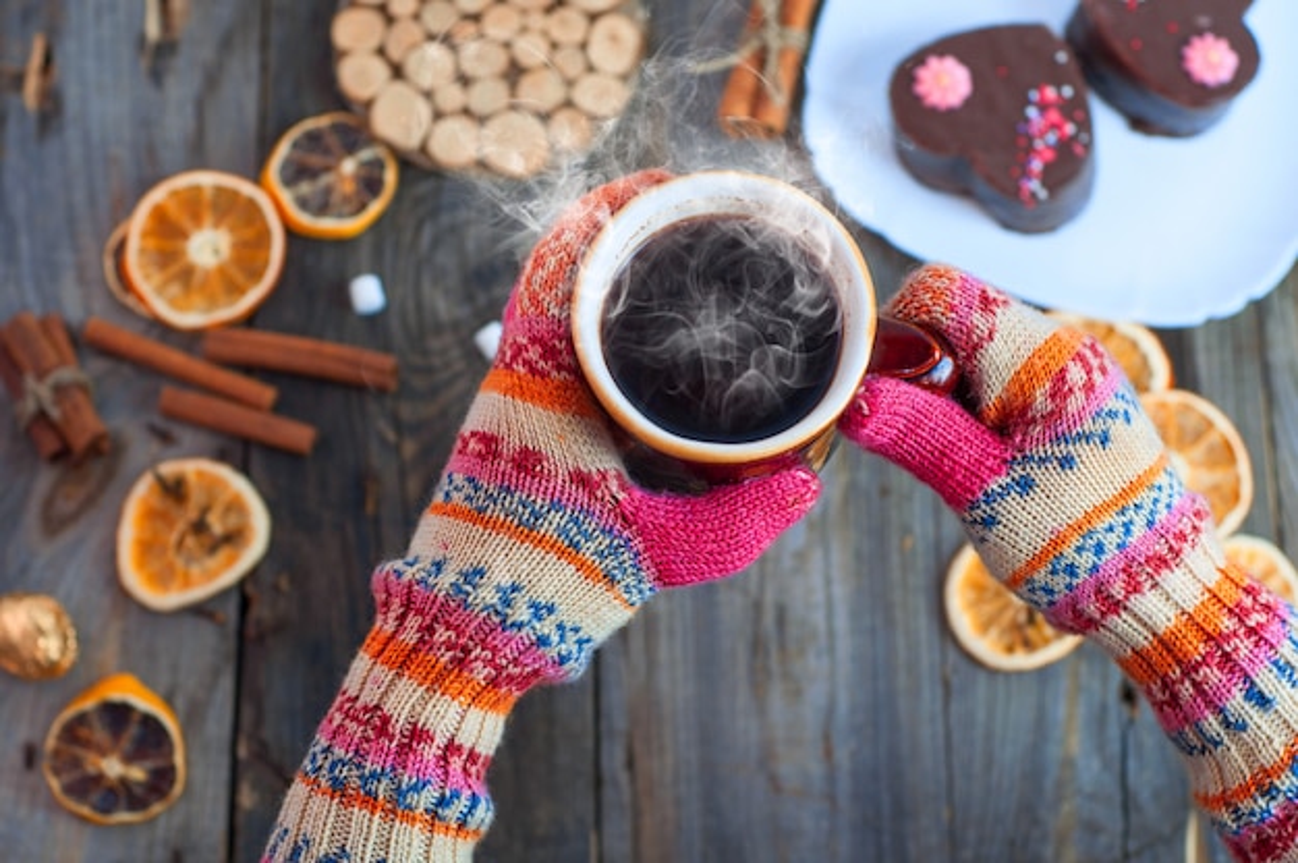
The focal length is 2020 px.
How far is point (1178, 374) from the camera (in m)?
0.80
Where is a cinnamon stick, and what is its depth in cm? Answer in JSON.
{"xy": [301, 357], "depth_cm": 78.4}
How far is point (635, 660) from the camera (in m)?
0.78
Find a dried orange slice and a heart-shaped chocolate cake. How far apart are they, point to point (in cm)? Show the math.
Dried orange slice: pixel (204, 249), depth: about 79.4 cm
Heart-shaped chocolate cake: pixel (998, 123), depth: about 78.9 cm
Difference across the image: about 31.5 cm
Depth difference = 79.4 - 78.9 = 0.5 cm
Distance = sqrt(difference across the image^2 + depth difference^2) = sqrt(31.5^2 + 0.5^2) = 31.5 cm
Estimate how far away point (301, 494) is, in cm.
78.4
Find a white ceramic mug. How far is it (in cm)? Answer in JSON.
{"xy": [793, 225], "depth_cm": 60.1}
